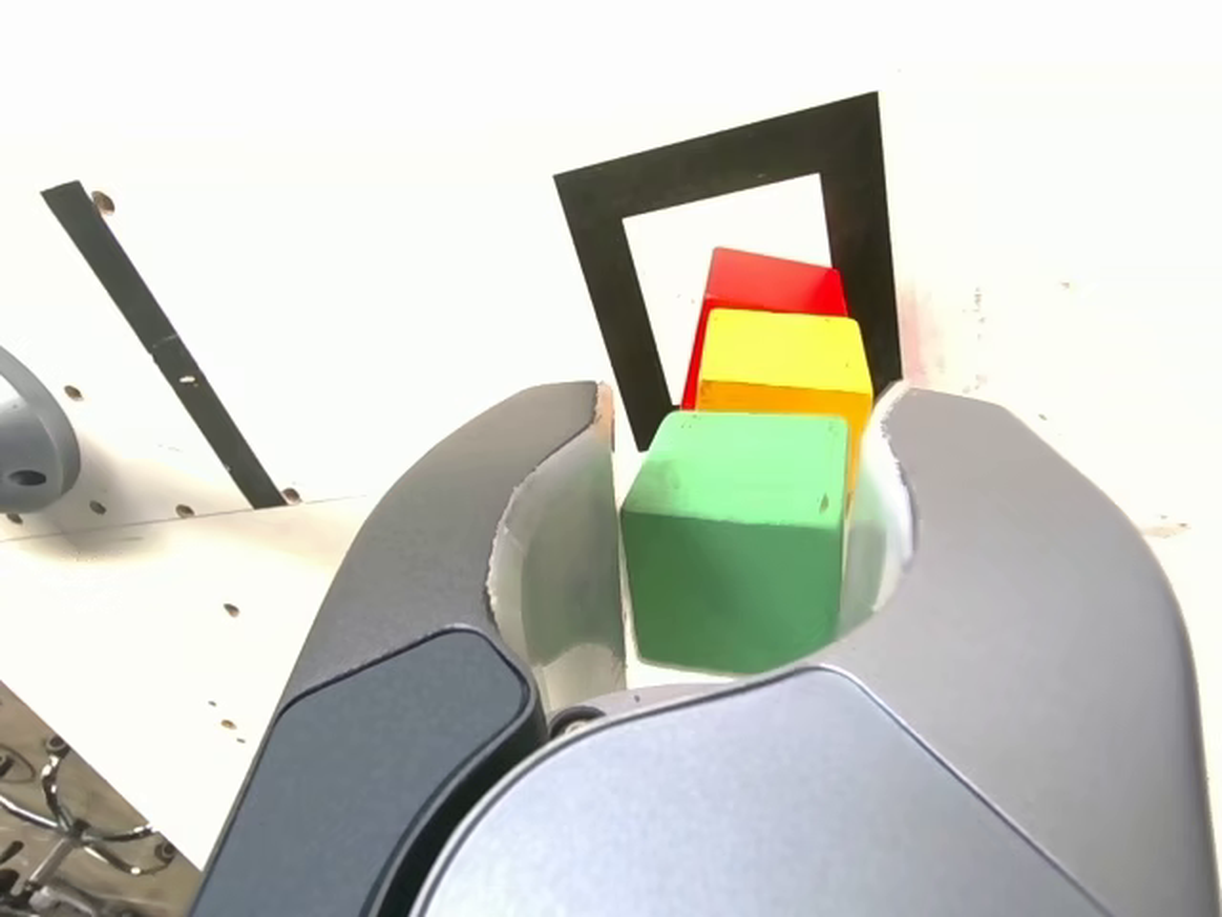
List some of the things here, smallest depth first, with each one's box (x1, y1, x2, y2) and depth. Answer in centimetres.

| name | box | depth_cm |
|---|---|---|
| yellow block | [697, 308, 873, 481] | 17.7 |
| red block | [680, 248, 848, 411] | 22.0 |

